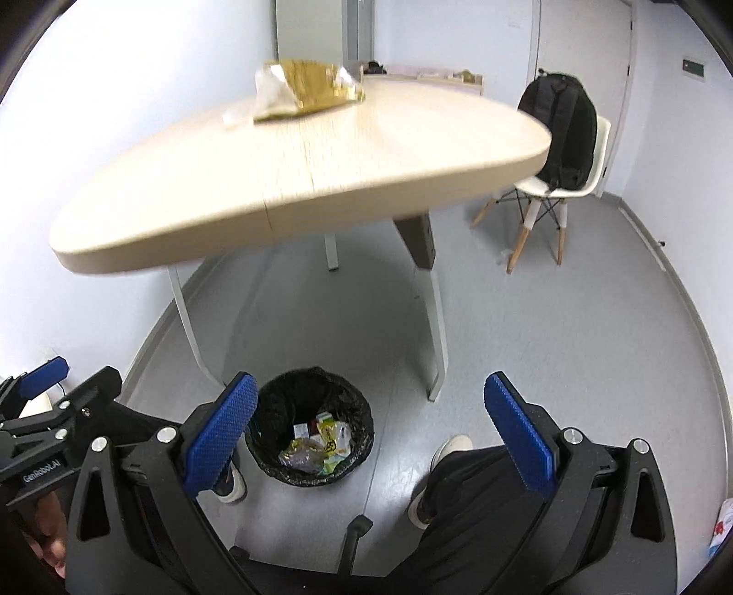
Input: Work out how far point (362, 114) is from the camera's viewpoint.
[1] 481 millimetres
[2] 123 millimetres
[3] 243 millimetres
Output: [3]
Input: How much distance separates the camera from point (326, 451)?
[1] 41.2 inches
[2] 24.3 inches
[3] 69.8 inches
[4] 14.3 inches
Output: [2]
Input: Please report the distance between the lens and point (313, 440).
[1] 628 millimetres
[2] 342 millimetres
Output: [1]
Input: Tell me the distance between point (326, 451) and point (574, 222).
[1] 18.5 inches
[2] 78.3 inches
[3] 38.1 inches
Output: [2]
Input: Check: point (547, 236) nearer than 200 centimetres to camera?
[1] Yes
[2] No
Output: [1]
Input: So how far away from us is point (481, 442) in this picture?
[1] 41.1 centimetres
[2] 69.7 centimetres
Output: [2]
